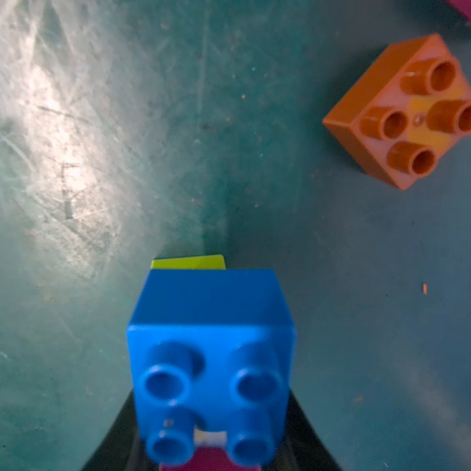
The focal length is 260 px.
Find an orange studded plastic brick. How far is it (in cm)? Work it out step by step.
Location: (406, 114)
Endpoints: (369, 68), (446, 151)
Span in pixels = sqrt((446 - 369)^2 + (151 - 68)^2) = 113 px
Real span ≈ 3.6 cm
Depth = focal length * real span / span in pixels = 260 * 3.6 / 113 = 8.3 cm
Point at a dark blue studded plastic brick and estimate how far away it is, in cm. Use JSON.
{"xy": [211, 326], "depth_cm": 6.1}
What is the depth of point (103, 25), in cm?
8.3
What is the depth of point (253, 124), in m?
0.097
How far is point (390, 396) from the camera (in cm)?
16.0
